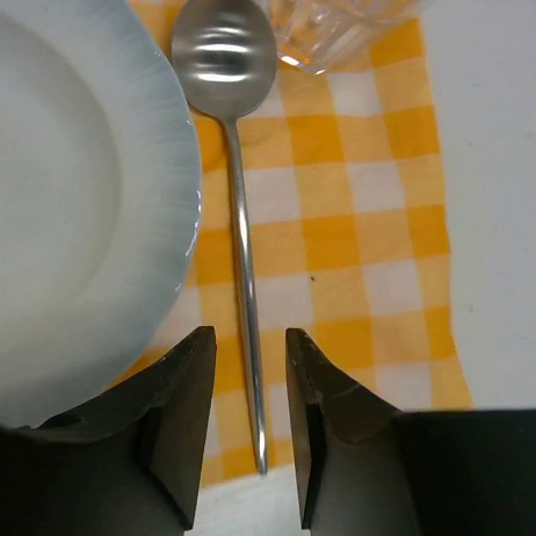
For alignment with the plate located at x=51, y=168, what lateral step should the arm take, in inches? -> 3.2 in left
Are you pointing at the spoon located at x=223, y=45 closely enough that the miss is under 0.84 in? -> No
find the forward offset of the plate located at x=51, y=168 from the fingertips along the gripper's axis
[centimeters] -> 6.4 cm
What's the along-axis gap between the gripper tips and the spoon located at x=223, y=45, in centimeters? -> 11.5 cm
